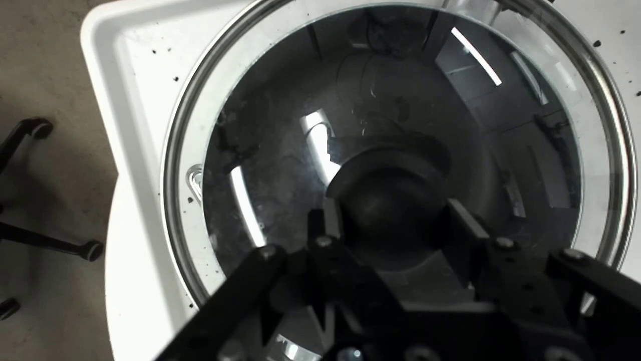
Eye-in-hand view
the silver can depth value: silver can not found
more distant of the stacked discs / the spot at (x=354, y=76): can't see any stacked discs
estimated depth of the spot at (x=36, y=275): 1.372 meters
